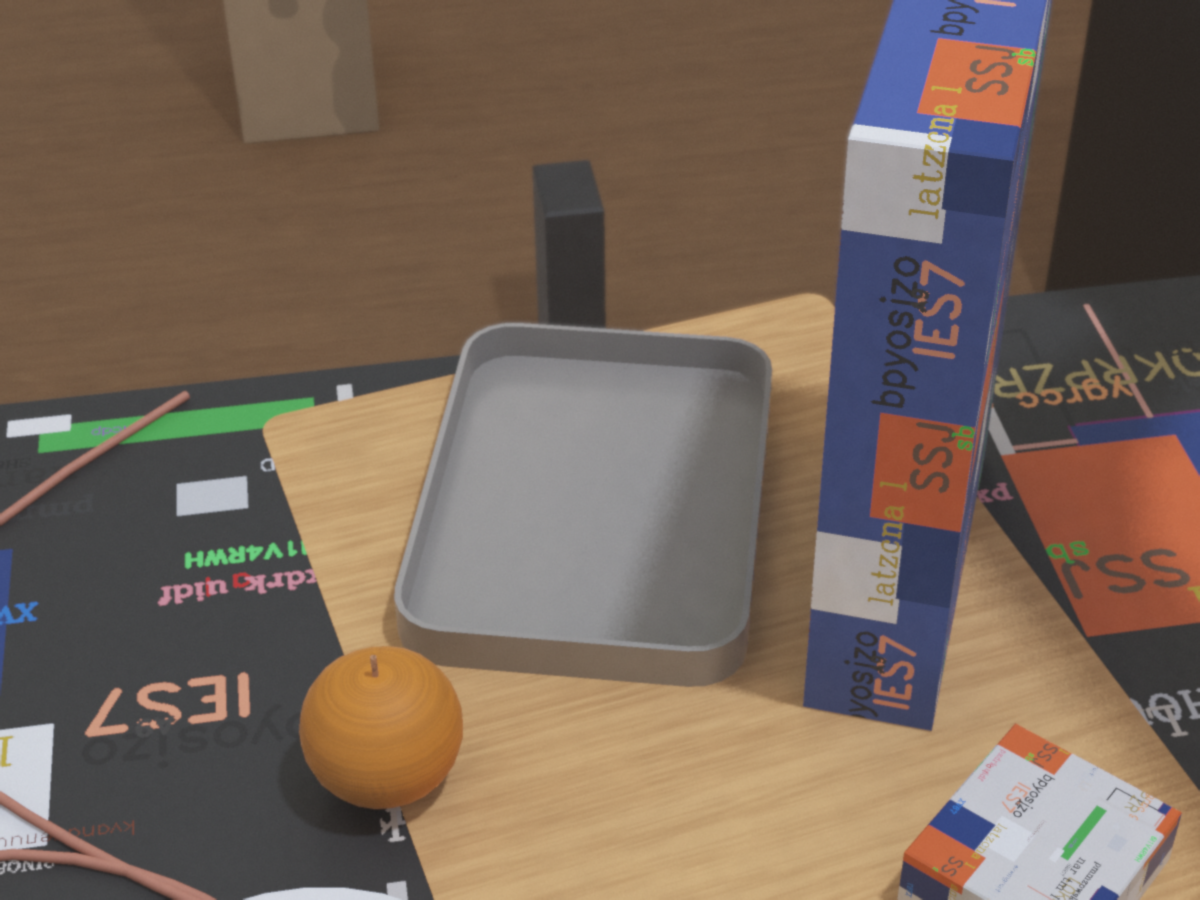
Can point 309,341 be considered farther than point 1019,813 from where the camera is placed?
Yes

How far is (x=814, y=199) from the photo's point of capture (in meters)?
2.806

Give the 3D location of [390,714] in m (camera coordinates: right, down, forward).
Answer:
(-0.080, 0.101, 0.775)

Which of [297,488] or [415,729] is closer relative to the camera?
[415,729]

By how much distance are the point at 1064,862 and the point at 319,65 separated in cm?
229.5

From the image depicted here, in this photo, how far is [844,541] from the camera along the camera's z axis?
78.3cm

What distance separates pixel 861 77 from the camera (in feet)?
10.011

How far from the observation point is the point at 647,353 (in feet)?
3.331

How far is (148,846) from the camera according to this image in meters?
0.799

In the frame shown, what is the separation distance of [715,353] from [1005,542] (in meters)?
0.178

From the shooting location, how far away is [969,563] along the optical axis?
2.997 ft

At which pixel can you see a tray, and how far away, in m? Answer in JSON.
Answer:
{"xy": [591, 507], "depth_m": 0.940}

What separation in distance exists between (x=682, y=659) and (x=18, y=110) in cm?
240.9

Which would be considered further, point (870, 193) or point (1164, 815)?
point (1164, 815)

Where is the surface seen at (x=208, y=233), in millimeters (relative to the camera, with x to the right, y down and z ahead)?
(-531, -294, 2760)

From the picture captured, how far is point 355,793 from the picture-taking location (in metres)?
0.783

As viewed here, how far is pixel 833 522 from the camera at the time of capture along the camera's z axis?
2.553 feet

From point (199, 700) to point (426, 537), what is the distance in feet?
0.428
